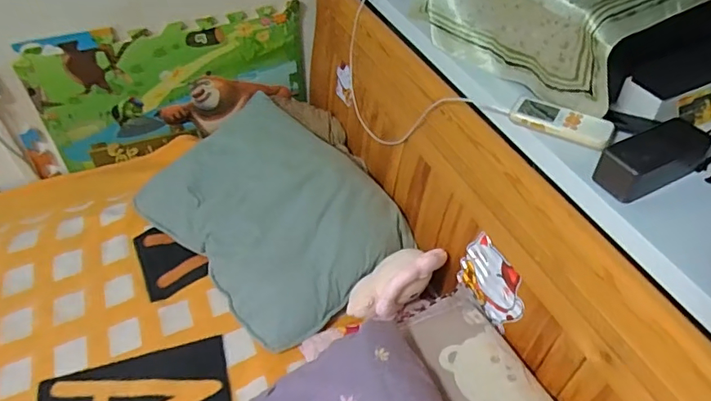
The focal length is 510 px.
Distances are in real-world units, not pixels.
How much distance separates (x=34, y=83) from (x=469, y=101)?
92.8cm

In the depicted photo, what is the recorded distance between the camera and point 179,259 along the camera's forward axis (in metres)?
1.06

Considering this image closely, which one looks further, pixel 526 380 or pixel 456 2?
pixel 456 2

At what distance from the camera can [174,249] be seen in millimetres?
1073

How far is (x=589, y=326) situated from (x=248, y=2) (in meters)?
1.01

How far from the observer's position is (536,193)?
663mm

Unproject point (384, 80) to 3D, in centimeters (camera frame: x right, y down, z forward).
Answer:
(5.7, -23.6, 99.9)

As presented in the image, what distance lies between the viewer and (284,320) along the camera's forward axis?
91.0cm

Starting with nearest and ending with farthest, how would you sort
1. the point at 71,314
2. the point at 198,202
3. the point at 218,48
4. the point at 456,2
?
the point at 456,2
the point at 71,314
the point at 198,202
the point at 218,48

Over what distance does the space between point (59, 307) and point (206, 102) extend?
596mm

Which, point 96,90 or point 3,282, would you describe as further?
point 96,90

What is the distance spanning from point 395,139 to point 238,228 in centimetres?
36.1

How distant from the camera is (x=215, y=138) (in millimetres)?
1135

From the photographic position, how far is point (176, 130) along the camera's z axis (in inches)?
51.23

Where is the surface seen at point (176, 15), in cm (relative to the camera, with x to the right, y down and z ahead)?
(-40.0, -41.3, 113.4)

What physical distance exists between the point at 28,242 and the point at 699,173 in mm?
1209

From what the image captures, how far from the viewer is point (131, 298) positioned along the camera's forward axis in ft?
3.21

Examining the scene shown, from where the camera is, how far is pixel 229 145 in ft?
3.68

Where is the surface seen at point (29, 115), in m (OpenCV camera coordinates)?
(-0.732, -0.190, 1.140)

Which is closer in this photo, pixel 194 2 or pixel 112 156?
pixel 194 2

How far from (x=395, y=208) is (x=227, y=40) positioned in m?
0.59

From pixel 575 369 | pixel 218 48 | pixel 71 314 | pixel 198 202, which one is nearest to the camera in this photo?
pixel 575 369

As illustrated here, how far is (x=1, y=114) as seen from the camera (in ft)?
3.63
